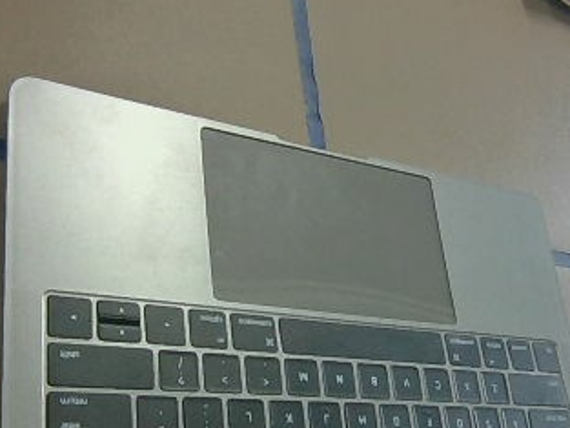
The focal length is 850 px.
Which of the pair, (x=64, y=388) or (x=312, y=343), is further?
(x=312, y=343)

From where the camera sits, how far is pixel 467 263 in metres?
0.45

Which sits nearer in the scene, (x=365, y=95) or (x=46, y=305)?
(x=46, y=305)

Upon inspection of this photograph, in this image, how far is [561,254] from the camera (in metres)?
0.51

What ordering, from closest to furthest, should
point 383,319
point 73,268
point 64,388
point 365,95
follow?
point 64,388, point 73,268, point 383,319, point 365,95

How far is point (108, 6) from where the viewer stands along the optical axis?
1.347 ft

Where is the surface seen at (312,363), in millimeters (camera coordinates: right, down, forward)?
(12, 66, 370)

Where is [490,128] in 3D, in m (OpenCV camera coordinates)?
(0.128, -0.053, 0.527)

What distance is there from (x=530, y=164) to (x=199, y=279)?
0.868ft

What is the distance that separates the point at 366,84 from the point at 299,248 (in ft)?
0.42

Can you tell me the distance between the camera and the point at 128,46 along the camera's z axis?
405mm

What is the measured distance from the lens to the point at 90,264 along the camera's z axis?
0.34 meters

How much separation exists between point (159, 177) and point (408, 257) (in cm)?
13.6

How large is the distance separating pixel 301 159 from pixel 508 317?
0.467 feet

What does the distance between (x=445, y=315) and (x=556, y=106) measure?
221 millimetres

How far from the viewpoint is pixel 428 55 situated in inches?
20.67

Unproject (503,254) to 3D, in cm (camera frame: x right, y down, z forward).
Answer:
(12.3, 2.2, 47.1)

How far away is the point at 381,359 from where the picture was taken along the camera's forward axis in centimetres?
39.1

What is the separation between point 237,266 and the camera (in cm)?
37.4

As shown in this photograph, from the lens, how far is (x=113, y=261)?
0.34 m

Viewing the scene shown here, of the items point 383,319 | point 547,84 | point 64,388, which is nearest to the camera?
point 64,388

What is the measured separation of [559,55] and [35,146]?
0.40m

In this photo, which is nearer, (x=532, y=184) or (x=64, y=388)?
(x=64, y=388)
